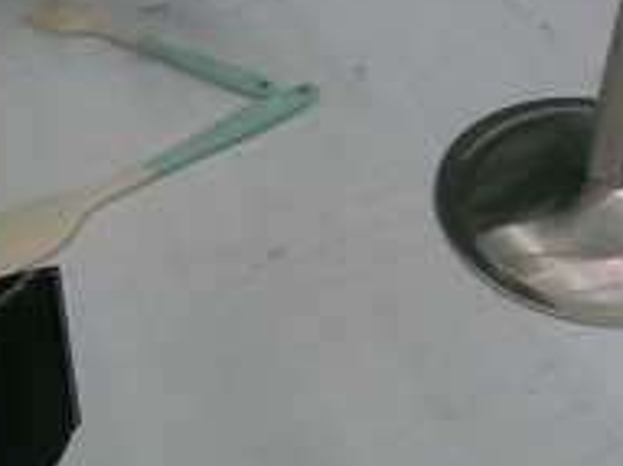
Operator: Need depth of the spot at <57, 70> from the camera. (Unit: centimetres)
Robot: 44.5 centimetres
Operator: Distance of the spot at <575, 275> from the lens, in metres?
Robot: 0.297 metres
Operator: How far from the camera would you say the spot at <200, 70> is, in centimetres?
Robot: 42.3 centimetres
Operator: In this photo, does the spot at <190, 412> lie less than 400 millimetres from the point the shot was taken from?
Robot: yes
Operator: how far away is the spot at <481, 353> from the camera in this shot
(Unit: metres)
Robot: 0.282 metres
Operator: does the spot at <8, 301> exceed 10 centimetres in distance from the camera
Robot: no
